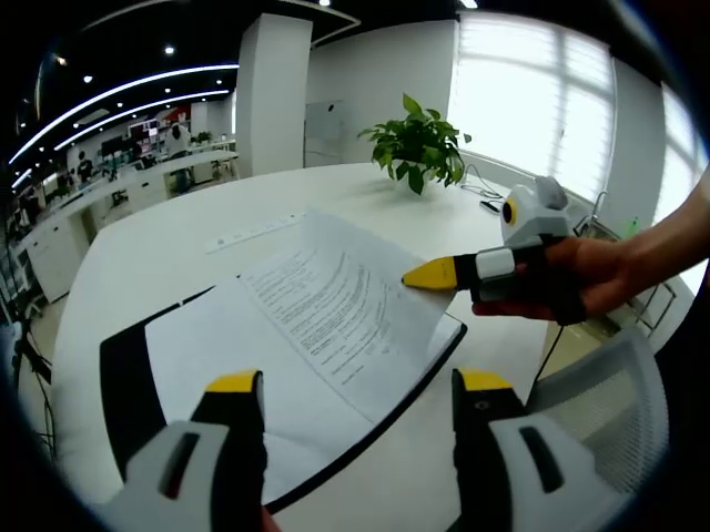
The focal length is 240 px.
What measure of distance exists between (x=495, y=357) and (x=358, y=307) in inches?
8.01

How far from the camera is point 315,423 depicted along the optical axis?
17.9cm

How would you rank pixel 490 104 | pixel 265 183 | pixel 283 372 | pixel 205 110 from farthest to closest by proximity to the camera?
1. pixel 205 110
2. pixel 490 104
3. pixel 265 183
4. pixel 283 372

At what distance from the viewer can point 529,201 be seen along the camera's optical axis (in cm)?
17.6

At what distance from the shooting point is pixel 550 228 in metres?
0.163

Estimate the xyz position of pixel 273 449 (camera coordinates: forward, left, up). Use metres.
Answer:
(0.151, 0.075, -0.164)

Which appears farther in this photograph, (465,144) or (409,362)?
(465,144)

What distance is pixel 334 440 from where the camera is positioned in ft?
0.546

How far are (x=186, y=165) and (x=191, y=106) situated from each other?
223.80 inches

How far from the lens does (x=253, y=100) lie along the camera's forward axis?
6.372ft

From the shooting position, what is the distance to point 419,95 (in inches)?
79.28

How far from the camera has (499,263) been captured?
6.42 inches

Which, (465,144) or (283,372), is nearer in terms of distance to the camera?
(283,372)

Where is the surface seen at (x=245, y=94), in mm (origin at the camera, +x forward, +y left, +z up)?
(1976, 1324, 2030)

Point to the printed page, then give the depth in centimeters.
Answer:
(333,317), 29.7 centimeters

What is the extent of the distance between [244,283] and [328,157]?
3.354 meters

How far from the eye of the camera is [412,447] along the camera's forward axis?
16.9cm

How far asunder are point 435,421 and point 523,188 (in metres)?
0.256
